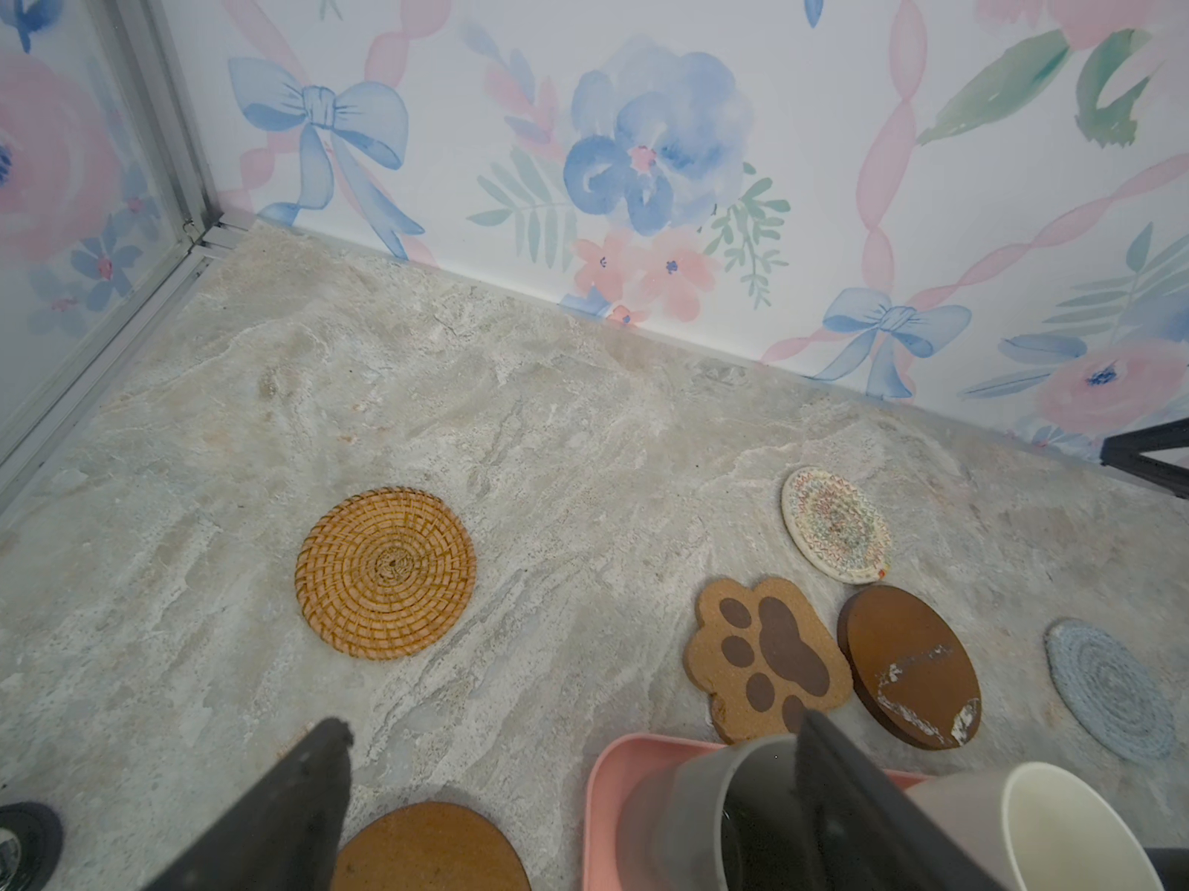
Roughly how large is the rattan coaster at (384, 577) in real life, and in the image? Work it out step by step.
Real span ≈ 10.3 cm
Edges: (330, 511), (440, 636)
Span in pixels = √((440 - 330)² + (636 - 511)²) = 167 px
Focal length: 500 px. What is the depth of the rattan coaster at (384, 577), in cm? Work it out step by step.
Distance = focal length · real span / span in pixels = 500 · 10.3 / 167 = 30.8 cm
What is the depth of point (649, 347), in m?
0.493
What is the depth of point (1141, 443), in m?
0.309
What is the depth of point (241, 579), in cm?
29.2
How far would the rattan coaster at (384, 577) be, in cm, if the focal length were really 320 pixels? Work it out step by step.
Distance = focal length · real span / span in pixels = 320 · 10.3 / 167 = 19.7 cm
